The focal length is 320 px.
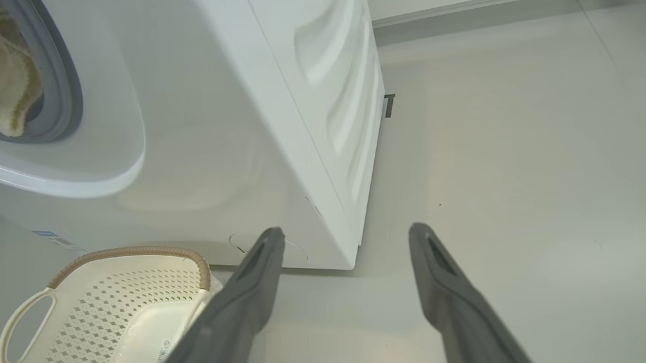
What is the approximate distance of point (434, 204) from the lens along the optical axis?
477mm

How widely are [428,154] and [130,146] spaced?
436 millimetres

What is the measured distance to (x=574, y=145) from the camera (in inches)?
17.97

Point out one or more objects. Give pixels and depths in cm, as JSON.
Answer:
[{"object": "white washing machine", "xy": [297, 92], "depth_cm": 28.6}]

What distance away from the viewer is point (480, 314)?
0.222 feet

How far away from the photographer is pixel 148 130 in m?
0.272

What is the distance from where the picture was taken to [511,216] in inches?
16.65

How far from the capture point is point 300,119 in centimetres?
29.2

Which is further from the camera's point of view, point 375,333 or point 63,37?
point 375,333

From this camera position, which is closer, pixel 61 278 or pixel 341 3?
pixel 341 3

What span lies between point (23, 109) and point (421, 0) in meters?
0.685

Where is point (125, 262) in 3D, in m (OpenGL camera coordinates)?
(-0.273, -0.112, -0.447)

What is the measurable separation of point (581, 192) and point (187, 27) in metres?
0.503

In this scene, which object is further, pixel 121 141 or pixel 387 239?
pixel 387 239

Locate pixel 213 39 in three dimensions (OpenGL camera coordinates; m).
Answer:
(-0.065, 0.086, -0.196)

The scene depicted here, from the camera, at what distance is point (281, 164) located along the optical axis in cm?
27.3

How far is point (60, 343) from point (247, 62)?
0.492m

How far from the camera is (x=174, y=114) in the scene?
250mm
